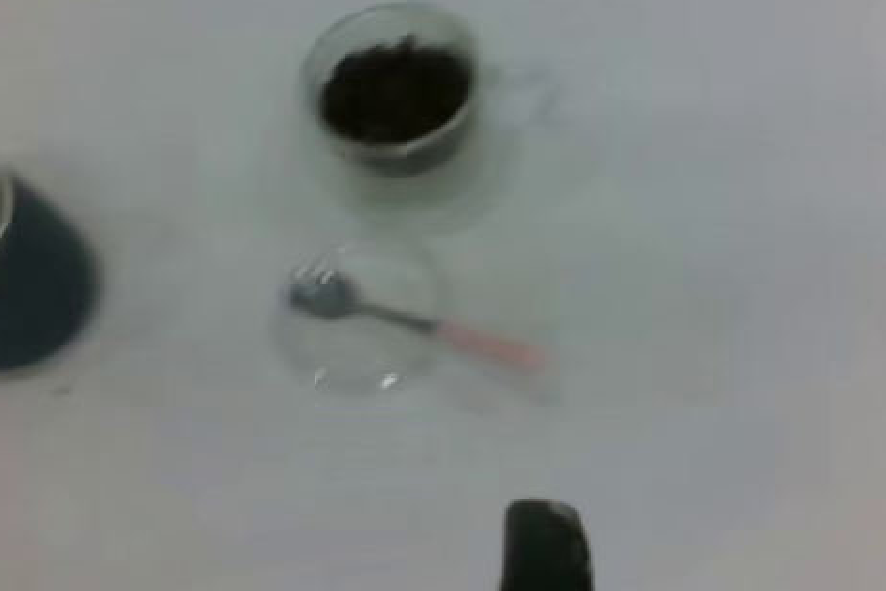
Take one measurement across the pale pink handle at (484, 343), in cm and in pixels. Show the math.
Real size ≈ 5.3 cm
Opposite edges: (436, 328), (544, 363)
Size in the image = √((544 − 436)² + (363 − 328)²) = 114 px
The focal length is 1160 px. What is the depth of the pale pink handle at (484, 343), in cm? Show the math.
Distance from the camera = focal length × real size ÷ size in the image = 1160 × 5.3 ÷ 114 = 53.9 cm
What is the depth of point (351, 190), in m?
0.597
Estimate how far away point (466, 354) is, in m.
0.544
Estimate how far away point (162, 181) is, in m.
0.620
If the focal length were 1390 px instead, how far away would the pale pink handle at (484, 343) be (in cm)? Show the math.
Distance from the camera = focal length × real size ÷ size in the image = 1390 × 5.3 ÷ 114 = 64.6 cm
